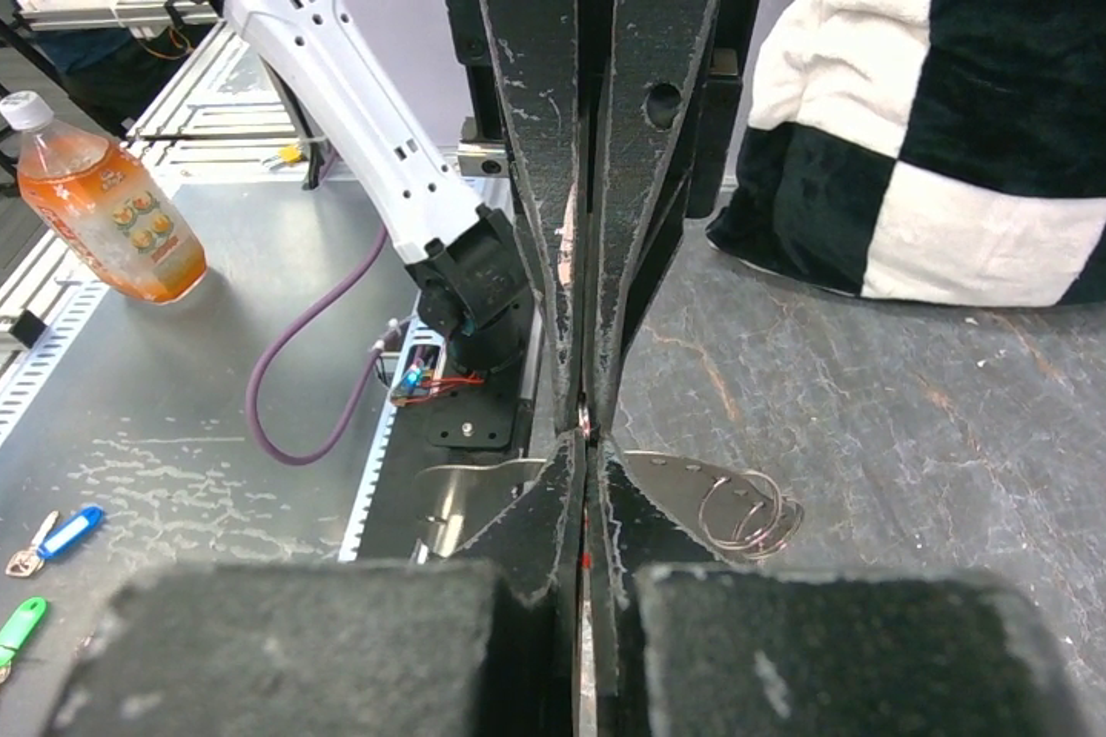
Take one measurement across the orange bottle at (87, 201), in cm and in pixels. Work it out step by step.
Actual size ≈ 9.6 cm
Edge pixels: (57, 232), (134, 157)
Size in the image = √((134 − 57)² + (232 − 157)²) = 107 px
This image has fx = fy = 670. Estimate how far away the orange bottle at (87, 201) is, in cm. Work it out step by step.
Depth = focal length × actual size ÷ size in the image = 670 × 9.6 ÷ 107 = 60.1 cm
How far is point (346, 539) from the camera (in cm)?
49.9
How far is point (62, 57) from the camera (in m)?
1.262
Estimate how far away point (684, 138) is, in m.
0.155
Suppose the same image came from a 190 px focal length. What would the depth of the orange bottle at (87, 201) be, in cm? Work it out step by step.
Depth = focal length × actual size ÷ size in the image = 190 × 9.6 ÷ 107 = 17.0 cm
